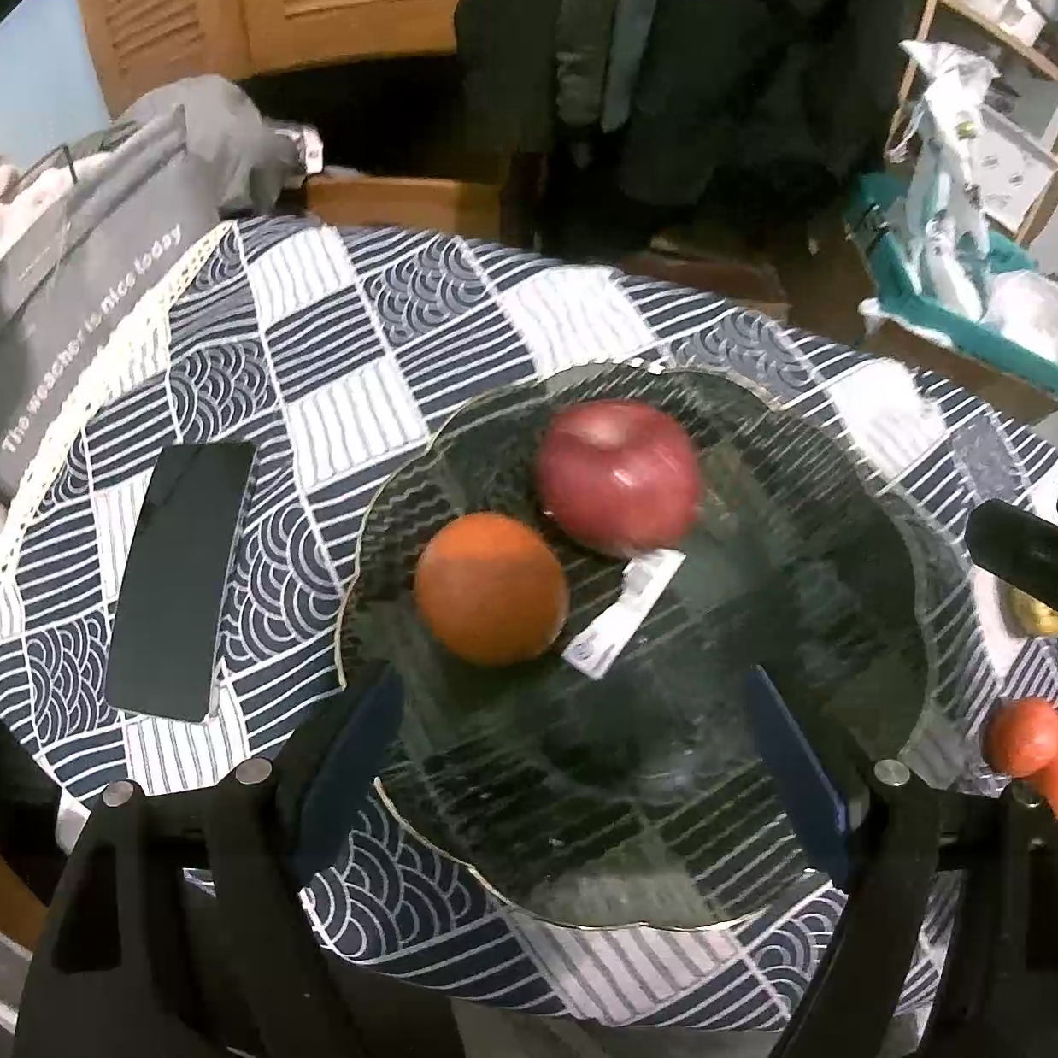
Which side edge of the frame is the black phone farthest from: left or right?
right
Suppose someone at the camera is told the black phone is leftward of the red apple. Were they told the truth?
yes
